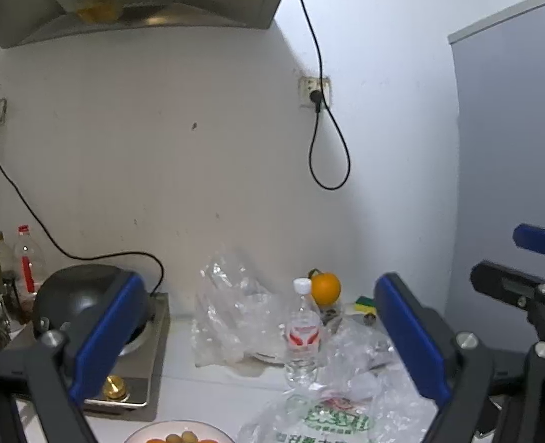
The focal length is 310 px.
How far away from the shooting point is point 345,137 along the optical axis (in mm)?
842

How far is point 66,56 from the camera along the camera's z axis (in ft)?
2.117

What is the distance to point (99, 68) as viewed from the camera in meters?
0.676

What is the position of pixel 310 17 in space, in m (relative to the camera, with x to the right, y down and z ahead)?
(0.123, -0.605, 0.764)

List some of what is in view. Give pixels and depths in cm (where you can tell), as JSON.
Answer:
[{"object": "induction cooker", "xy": [132, 370], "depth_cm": 45.5}, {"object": "larger orange", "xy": [326, 289], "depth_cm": 77.3}, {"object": "water bottle", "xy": [303, 335]}, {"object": "grey fridge", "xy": [535, 150]}]

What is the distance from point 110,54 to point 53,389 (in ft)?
2.930

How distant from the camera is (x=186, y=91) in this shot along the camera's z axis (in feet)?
2.425

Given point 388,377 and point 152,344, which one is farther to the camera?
point 152,344

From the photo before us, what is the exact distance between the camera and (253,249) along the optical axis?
2.766ft

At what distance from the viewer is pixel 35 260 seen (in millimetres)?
633

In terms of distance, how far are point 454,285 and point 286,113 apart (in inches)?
26.72

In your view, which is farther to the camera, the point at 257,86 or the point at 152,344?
the point at 257,86

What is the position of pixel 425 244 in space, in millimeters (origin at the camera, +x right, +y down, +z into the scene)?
(524, 88, 955)

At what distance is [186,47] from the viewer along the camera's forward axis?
0.716 m

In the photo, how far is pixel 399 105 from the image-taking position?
33.86 inches

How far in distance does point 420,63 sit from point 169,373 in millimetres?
1155

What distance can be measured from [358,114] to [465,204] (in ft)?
1.323
